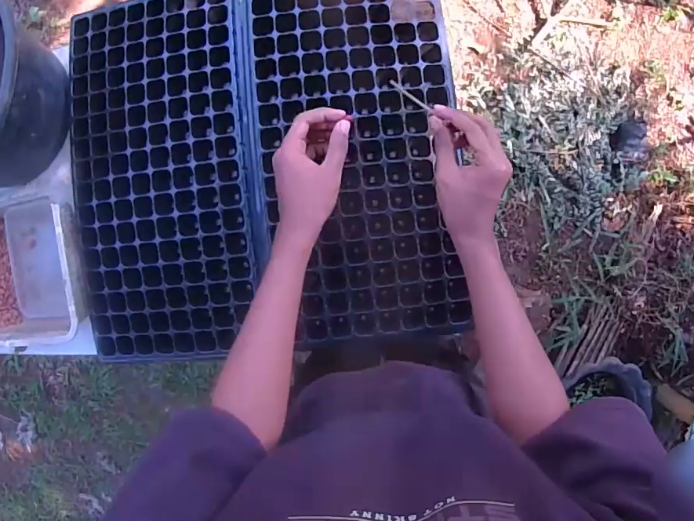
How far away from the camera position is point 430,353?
0.836 metres

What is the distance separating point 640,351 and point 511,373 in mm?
1071

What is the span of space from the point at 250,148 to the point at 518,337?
394 mm

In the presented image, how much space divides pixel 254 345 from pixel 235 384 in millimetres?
40

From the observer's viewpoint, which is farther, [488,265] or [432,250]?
[432,250]

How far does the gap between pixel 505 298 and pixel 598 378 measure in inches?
33.24

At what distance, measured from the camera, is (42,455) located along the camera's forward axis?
132.7 cm

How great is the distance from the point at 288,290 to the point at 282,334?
42mm

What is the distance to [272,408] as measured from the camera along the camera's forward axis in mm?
423

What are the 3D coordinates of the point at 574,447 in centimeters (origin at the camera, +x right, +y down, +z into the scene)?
(16.7, 14.3, 31.3)

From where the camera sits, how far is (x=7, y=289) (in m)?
0.625

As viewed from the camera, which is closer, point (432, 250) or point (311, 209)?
point (311, 209)

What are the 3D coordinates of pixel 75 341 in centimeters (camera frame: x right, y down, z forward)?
(-39.2, 12.4, 61.5)

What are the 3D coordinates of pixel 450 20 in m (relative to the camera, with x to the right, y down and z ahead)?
(0.293, -0.676, 1.225)

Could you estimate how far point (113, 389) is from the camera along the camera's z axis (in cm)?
134.1

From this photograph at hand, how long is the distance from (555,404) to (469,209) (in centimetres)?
20.4

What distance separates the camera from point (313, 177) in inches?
18.09

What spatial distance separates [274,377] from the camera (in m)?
0.430

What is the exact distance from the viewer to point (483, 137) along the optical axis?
429 millimetres

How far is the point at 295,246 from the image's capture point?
45.8 centimetres
